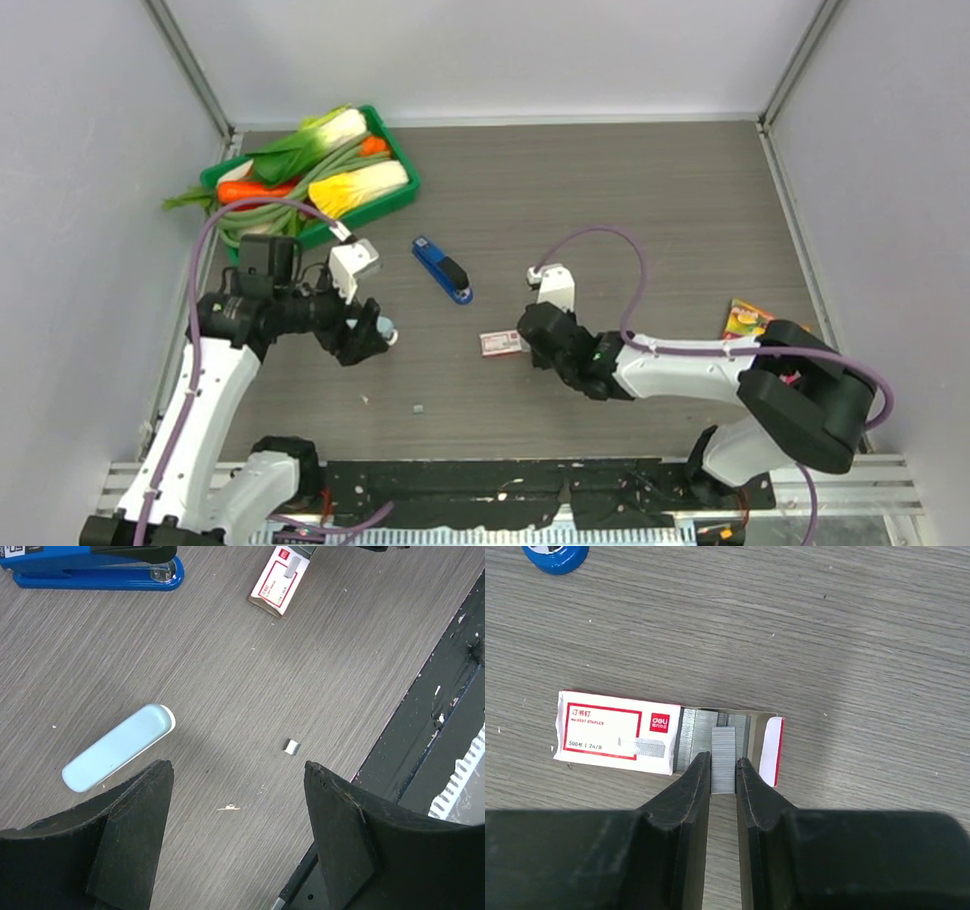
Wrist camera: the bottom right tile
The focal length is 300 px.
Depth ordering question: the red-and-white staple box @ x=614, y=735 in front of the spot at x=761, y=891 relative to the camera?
no
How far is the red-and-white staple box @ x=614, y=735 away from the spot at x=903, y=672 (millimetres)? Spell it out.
one hundred sixty-two millimetres
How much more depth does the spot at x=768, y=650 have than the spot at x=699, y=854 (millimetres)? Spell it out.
seventy-nine millimetres
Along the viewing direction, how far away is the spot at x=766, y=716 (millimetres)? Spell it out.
one hundred sixty millimetres
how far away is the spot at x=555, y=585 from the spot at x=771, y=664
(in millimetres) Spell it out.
one hundred thirty-five millimetres
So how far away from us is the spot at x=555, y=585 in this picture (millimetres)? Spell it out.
one hundred seventy-three millimetres
